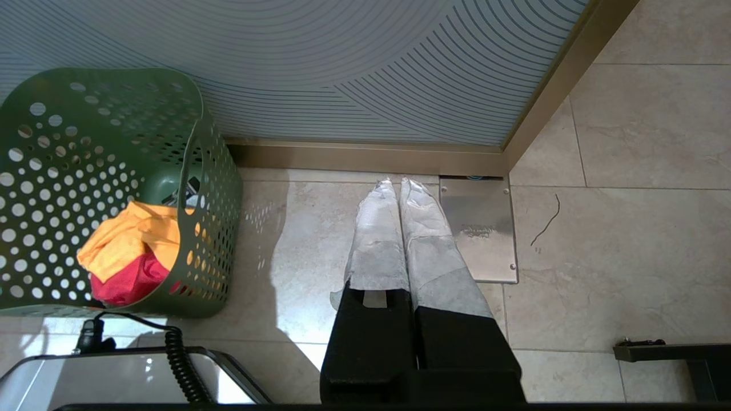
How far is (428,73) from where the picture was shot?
534 millimetres

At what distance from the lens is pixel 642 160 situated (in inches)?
32.48

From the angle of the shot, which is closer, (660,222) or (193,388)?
(193,388)

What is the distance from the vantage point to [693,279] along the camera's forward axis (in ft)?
2.426

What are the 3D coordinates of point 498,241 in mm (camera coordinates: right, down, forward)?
(278, 72, 777)

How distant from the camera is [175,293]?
50.3cm

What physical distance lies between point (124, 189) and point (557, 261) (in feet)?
2.988

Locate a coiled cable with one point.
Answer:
[177,354]

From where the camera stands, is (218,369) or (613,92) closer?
(218,369)

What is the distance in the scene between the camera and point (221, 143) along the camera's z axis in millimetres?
622

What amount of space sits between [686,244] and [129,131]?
1151 millimetres

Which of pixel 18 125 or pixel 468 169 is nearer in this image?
pixel 18 125

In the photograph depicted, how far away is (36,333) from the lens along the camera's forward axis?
2.398 feet

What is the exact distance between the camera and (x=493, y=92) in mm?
562

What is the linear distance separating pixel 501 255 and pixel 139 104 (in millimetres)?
741

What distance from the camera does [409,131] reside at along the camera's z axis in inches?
26.99

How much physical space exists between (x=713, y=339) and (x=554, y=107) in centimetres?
57.2

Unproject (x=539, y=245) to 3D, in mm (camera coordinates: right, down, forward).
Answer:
(363, 80, 771)
